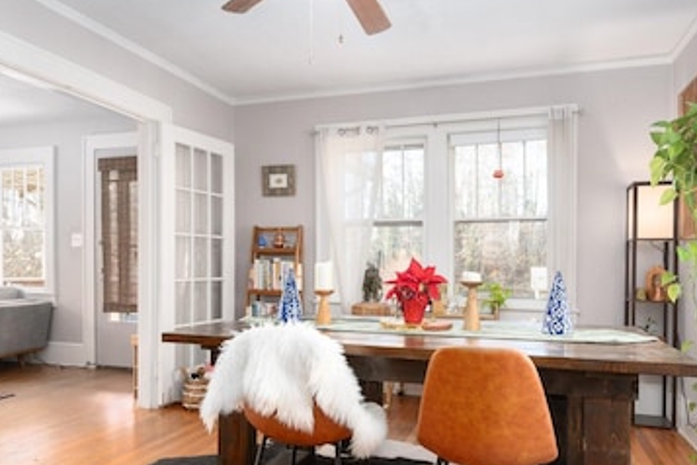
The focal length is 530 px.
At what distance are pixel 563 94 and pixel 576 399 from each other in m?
2.94

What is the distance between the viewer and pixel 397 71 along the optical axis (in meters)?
4.33

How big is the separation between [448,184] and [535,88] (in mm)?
989

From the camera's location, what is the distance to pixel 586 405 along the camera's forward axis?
1.77 m

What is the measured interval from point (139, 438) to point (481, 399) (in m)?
2.53

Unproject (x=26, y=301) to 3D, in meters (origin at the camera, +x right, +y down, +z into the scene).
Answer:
(-3.25, 0.72, 5.42)

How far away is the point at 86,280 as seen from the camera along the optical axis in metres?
5.54

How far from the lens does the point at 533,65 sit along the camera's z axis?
163 inches

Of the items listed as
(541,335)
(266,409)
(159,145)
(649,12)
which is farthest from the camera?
(159,145)

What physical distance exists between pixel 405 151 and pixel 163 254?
2.16 meters

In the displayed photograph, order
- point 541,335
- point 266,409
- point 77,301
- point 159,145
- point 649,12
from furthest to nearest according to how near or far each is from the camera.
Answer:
point 77,301 > point 159,145 > point 649,12 > point 541,335 > point 266,409

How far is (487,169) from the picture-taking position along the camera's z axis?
174 inches

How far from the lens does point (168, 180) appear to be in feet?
13.6

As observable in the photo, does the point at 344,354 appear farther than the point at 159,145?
No

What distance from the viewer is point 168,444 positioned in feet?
10.4

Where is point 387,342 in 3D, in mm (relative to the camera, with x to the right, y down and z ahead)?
(150, 423, 1981)

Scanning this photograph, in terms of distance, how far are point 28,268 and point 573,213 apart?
5.54 metres

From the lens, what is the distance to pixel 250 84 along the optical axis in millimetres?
4752

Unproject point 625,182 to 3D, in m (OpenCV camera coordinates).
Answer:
(2.07, -0.36, 3.96)

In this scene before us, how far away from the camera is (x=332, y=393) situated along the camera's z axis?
5.72 feet

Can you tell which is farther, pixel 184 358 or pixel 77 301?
pixel 77 301

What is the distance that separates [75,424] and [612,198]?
414cm

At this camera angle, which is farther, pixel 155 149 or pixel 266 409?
pixel 155 149
